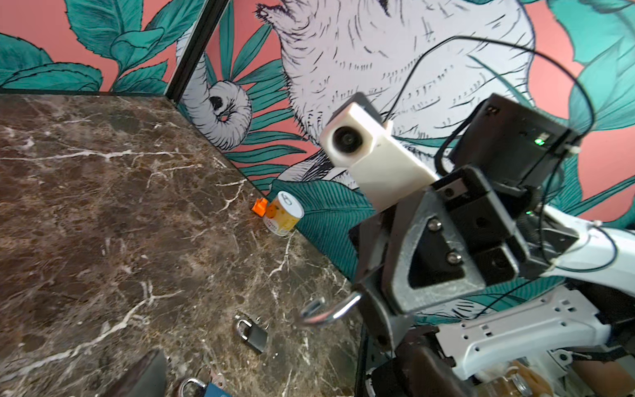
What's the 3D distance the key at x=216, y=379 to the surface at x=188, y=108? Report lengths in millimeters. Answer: 683mm
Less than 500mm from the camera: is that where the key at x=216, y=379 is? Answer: yep
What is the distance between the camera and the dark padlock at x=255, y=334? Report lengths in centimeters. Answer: 39.5cm
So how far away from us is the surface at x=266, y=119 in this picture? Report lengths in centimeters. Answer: 73.2cm
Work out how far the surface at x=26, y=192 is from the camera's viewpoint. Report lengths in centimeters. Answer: 30.5cm
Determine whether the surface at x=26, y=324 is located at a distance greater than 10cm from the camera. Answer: yep
